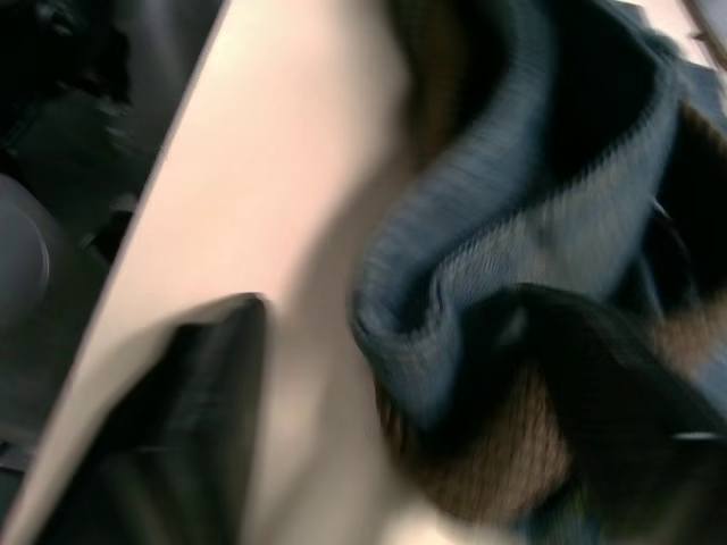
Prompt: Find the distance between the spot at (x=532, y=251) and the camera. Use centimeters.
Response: 9.8 cm

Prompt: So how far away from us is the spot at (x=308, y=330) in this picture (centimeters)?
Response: 10.3 cm

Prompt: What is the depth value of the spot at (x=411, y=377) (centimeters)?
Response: 8.3 cm

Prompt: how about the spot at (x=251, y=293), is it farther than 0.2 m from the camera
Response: nope

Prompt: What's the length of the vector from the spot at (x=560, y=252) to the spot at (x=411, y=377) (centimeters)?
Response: 4.7 cm

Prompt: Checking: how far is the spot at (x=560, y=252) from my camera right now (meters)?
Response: 0.101 m

